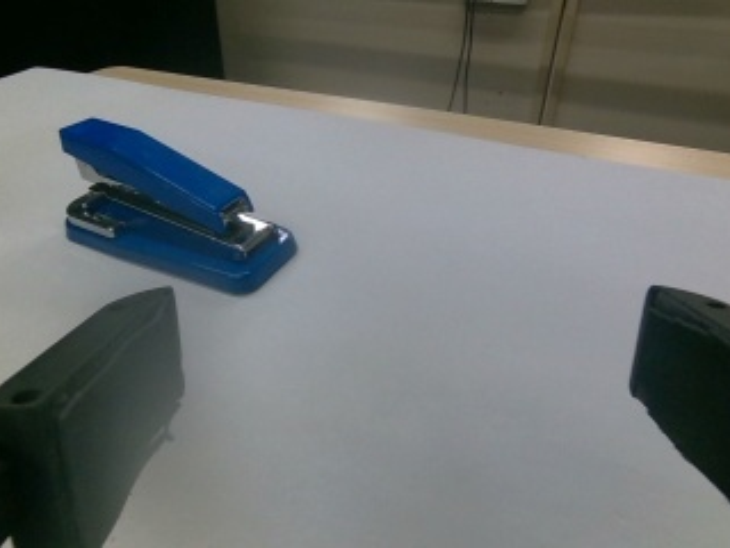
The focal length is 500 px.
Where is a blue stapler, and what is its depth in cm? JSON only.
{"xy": [163, 213], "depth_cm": 25.5}
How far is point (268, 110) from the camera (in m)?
0.43
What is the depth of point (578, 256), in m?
0.26
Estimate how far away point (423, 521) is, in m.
0.15
